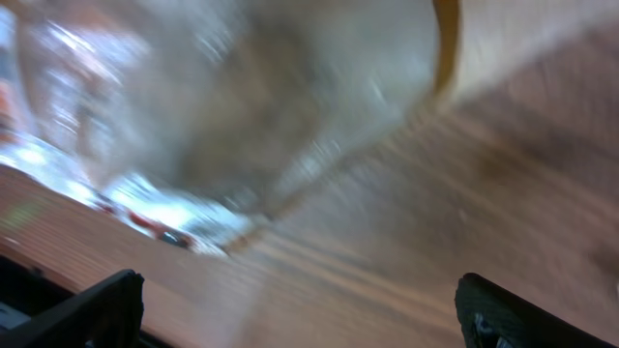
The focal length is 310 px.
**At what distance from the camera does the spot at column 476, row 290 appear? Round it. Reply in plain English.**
Somewhere near 3 inches.

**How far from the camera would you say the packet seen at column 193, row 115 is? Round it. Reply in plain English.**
The packet seen at column 193, row 115 sits about 5 inches away.

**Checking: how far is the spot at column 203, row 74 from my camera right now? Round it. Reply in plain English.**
It's 5 inches away.

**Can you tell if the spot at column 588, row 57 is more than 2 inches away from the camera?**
yes

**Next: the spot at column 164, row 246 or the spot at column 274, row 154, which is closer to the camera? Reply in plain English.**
The spot at column 274, row 154 sits closer.

